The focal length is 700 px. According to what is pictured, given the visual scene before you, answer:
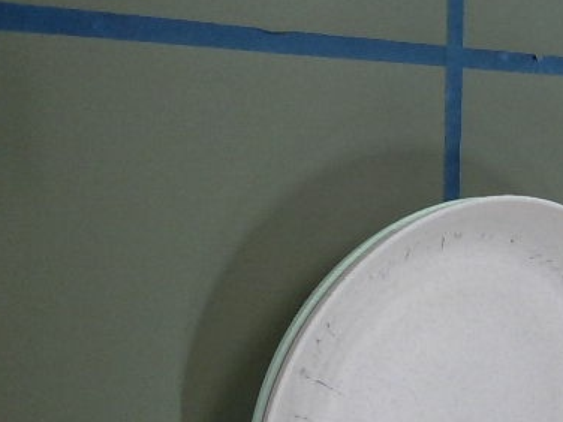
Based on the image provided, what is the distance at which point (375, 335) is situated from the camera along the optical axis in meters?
0.310

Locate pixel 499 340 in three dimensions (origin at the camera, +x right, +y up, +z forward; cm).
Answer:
(10.6, -6.3, 33.4)

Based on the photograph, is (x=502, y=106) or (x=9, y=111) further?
(x=502, y=106)

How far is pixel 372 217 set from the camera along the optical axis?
1.055 feet

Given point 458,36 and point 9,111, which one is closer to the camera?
point 9,111

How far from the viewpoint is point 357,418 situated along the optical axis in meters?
0.311

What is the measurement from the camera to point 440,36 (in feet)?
1.073

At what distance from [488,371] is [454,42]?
16.1 cm

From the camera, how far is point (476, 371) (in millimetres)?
332

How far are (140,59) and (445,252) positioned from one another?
6.18 inches

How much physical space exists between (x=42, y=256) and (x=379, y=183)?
0.147 meters

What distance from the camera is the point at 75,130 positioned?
0.888ft

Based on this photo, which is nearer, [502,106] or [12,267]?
[12,267]

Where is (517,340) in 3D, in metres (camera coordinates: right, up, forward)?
(0.116, -0.064, 0.338)

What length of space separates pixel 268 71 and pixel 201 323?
110 millimetres

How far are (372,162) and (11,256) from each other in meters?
0.155

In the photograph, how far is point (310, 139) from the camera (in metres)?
0.306

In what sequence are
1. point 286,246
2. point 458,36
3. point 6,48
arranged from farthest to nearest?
point 458,36 → point 286,246 → point 6,48

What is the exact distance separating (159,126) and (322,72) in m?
0.076

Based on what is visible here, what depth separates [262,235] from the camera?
0.302 m

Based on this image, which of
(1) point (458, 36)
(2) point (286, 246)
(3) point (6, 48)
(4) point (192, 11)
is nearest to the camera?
(3) point (6, 48)

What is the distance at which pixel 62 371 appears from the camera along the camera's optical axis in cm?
27.7

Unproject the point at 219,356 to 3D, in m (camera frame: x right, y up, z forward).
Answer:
(-0.026, -0.062, 0.300)
